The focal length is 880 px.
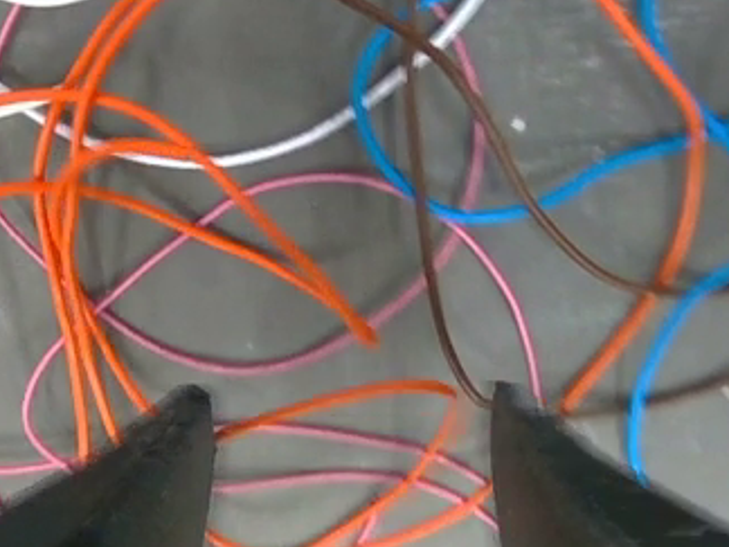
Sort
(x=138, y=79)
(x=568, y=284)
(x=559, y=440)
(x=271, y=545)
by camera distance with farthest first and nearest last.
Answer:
(x=271, y=545) > (x=568, y=284) > (x=138, y=79) > (x=559, y=440)

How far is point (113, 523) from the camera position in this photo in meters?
0.086

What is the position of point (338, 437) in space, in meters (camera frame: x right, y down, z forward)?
(-0.005, 0.033, 0.178)

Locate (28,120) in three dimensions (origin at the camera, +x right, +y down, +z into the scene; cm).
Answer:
(-5.7, -2.6, 14.8)

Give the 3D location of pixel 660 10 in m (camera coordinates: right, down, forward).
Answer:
(0.049, -0.043, 0.146)

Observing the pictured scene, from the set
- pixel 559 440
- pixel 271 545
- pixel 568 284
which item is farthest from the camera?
pixel 271 545

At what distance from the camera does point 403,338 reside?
16.9cm

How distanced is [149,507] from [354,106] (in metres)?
0.077

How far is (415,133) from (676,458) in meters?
0.092

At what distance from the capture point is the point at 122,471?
0.101 m

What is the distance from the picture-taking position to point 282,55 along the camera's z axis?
14.6 cm

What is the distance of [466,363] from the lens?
17.3 cm

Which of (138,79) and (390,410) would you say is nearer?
(138,79)

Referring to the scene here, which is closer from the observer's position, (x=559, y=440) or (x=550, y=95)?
(x=559, y=440)

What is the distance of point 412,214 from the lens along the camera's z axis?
0.159 metres

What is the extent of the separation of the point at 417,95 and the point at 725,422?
0.313ft

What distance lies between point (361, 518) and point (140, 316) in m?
0.065

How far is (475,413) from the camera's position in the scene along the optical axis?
0.583 ft

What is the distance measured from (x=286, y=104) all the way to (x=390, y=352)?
0.052 meters

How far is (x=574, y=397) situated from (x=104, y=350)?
0.093m

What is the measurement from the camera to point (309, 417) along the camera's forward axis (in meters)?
0.175

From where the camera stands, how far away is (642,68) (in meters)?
0.150

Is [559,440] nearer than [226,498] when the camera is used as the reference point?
Yes
